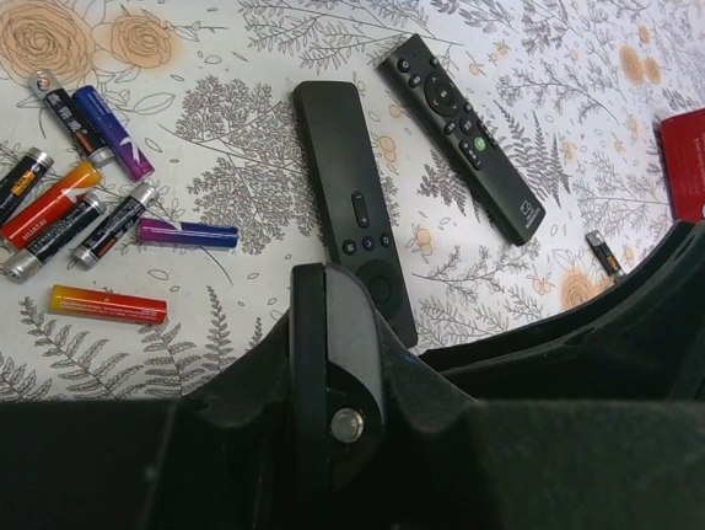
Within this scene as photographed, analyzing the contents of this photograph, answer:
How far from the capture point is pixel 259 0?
0.257 meters

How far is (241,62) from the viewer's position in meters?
0.246

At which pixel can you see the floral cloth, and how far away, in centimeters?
(267, 35), 25.6 centimeters

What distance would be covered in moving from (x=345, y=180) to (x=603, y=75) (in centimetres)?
32.3

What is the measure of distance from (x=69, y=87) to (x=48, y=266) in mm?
77

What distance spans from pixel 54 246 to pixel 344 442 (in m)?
0.156

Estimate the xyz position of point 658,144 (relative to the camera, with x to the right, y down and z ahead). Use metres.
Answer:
(0.300, -0.118, 0.472)

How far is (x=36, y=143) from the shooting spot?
0.191m

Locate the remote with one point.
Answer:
[349,196]

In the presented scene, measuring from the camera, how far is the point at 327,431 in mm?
80

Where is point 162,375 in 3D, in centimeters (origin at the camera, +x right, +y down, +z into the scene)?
(-8.1, 4.7, 20.4)

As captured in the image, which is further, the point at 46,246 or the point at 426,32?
the point at 426,32

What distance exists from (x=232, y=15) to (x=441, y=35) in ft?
0.499

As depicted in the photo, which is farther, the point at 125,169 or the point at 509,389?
the point at 125,169

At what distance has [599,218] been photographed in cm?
39.7

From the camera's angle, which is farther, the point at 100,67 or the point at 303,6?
the point at 303,6

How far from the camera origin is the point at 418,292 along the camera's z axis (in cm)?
28.4

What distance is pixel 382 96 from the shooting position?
11.54 inches

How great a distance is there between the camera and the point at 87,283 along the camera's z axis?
194mm
